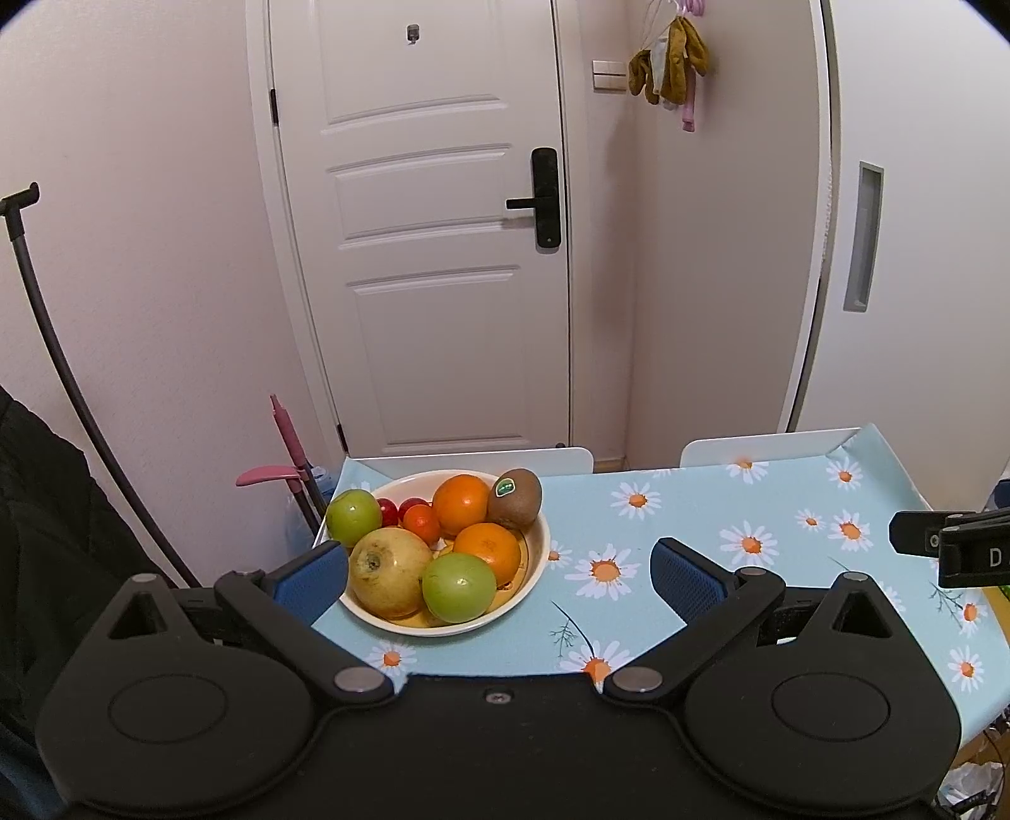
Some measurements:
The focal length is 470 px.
the kiwi_width - 47 mm
3D distance between the kiwi near column 514, row 499 and the cream bowl near column 537, row 561 - 58 mm
camera depth of the cream bowl - 390 mm
